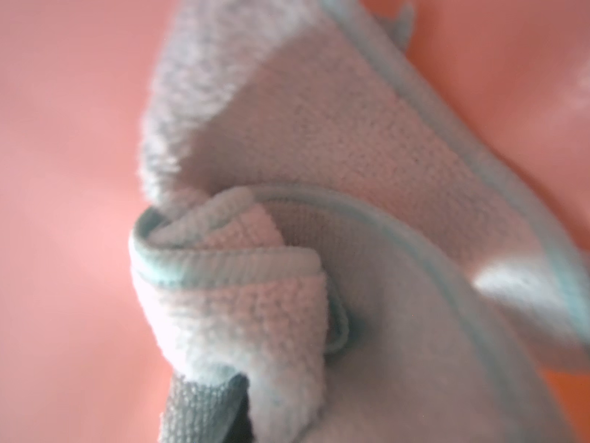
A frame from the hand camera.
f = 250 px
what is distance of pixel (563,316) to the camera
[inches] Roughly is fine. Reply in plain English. Pixel (563,316) is at a depth of 3 in.
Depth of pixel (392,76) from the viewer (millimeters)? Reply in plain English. The z-distance from the camera to pixel (392,76) is 67 mm.
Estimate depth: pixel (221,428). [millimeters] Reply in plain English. In this image, the depth of pixel (221,428) is roughly 69 mm.
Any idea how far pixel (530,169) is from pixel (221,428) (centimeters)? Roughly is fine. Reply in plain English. The distance from pixel (530,169) to pixel (221,428) is 11 cm.
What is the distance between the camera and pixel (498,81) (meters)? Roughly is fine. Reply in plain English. From where the picture was taken, pixel (498,81) is about 0.07 m away.
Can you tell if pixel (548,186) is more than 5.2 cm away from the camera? Yes
